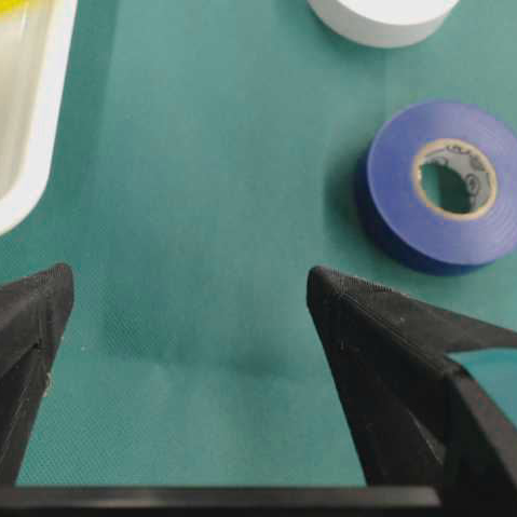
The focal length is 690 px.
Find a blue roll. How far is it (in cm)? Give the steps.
Pixel: (457, 135)
Endpoints: (443, 101), (443, 274)
Span in the image = 274 − 101 = 173 px
Physical span ≈ 7.5 cm
Distance = focal length × physical span / span in the image = 690 × 7.5 / 173 = 29.9 cm
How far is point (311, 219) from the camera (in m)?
0.292
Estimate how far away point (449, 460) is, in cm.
9.7
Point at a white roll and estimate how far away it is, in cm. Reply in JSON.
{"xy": [386, 24], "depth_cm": 30.4}
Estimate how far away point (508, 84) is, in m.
0.321
